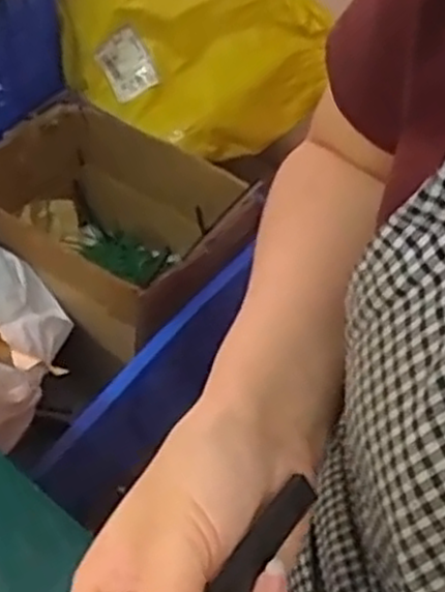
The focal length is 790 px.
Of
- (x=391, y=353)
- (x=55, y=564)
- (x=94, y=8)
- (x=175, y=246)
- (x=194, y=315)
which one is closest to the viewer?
(x=391, y=353)

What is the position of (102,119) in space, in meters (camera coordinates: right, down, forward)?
(-0.178, -0.262, 1.196)

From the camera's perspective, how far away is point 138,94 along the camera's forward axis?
1.215m

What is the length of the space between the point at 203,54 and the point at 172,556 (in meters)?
1.072

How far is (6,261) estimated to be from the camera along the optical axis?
1.001m

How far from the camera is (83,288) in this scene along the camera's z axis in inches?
39.58

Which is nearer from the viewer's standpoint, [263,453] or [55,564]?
[263,453]

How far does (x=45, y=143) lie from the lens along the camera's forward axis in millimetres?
1171

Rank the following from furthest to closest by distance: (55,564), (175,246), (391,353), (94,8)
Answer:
(175,246) > (94,8) > (55,564) > (391,353)

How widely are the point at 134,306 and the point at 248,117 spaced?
0.469 m

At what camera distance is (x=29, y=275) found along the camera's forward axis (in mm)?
1014

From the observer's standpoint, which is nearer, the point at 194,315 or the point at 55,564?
the point at 55,564

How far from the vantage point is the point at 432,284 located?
252 millimetres

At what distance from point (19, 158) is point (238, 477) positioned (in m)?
0.965

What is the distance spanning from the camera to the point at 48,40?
1.220 meters

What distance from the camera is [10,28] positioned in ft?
3.729

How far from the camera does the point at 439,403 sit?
0.235 meters

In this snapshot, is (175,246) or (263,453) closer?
(263,453)

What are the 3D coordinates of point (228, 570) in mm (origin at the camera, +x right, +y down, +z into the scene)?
(2, 87, 247)

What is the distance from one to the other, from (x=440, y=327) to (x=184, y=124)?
1.024 metres

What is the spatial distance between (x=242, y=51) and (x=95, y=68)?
22.0cm

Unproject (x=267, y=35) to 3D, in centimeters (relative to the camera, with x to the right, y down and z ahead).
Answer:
(6.6, -38.8, 122.4)

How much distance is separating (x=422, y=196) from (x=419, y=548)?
0.349 ft
